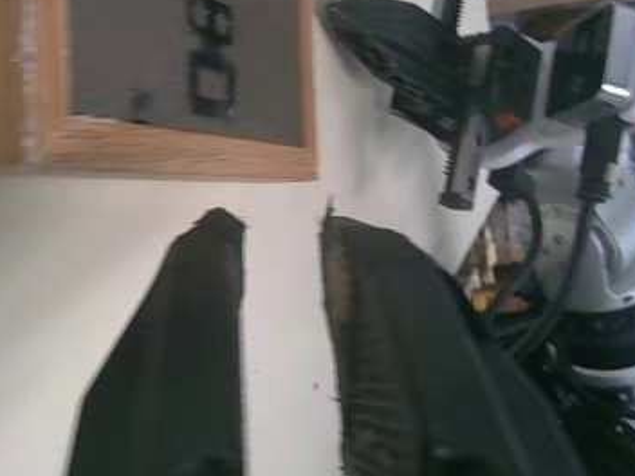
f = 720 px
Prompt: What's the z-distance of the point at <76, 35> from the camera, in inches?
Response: The point at <76, 35> appears at a camera distance of 4.3 inches.

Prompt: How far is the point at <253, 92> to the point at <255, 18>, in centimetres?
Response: The direct distance between the point at <253, 92> and the point at <255, 18> works out to 1.9 centimetres.

